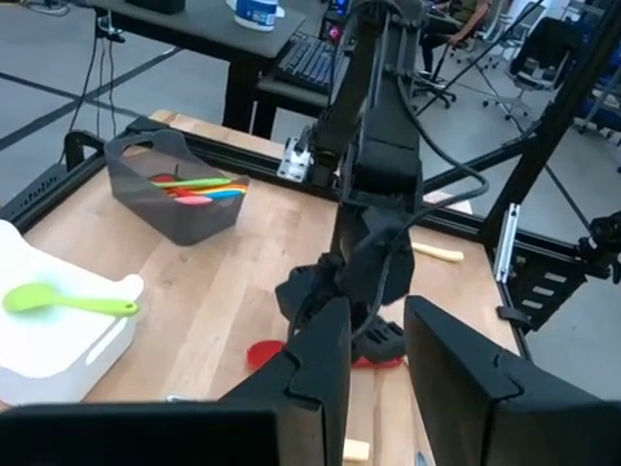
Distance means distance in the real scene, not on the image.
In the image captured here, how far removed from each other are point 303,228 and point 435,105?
4.05 metres

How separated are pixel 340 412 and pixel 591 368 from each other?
90.33 inches

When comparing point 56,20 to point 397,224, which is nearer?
point 397,224

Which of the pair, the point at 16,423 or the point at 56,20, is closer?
the point at 16,423

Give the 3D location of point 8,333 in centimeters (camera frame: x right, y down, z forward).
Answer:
(-31.3, 10.4, 44.9)

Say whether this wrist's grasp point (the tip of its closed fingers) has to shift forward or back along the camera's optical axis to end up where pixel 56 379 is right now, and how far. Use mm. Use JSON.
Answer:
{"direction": "forward", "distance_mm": 248}

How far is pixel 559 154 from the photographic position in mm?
4112

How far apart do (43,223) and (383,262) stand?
19.39 inches

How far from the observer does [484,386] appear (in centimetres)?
6.0

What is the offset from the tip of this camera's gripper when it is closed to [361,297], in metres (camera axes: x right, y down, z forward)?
(0.030, 0.037, 0.264)

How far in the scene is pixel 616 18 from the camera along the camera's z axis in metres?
0.59

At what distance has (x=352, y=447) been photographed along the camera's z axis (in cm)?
42.9

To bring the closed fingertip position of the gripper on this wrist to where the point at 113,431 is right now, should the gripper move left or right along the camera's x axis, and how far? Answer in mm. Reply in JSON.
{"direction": "left", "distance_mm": 33}

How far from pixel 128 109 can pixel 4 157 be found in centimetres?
83.3

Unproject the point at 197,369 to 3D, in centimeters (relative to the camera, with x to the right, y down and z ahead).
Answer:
(-12.5, 15.2, 47.1)

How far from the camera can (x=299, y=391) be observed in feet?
0.20

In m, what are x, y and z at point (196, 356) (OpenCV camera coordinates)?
(-0.130, 0.141, 0.484)

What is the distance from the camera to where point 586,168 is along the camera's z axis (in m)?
3.97

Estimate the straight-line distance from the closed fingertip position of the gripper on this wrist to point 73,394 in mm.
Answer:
389

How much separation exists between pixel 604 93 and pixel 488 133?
6.797ft

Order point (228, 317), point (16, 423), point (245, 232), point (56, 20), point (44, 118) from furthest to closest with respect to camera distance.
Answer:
1. point (56, 20)
2. point (44, 118)
3. point (245, 232)
4. point (228, 317)
5. point (16, 423)

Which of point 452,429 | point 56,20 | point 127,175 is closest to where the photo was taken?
point 452,429

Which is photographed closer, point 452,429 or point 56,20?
point 452,429

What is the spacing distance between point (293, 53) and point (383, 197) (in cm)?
93.6

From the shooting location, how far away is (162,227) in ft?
2.04

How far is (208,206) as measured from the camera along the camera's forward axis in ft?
1.95

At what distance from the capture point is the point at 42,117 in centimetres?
240.5
